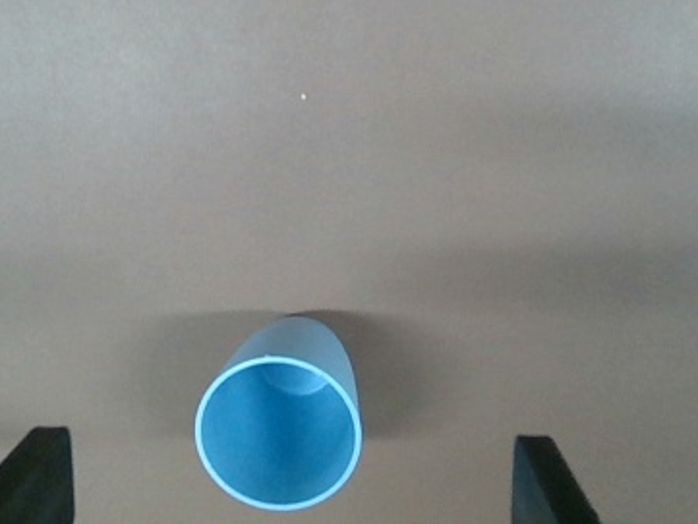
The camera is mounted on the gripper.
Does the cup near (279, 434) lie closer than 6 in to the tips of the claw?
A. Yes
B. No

B.

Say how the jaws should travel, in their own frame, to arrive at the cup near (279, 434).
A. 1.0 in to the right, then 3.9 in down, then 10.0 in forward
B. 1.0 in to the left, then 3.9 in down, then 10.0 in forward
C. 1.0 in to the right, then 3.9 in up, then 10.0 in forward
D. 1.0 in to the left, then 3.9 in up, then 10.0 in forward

B.

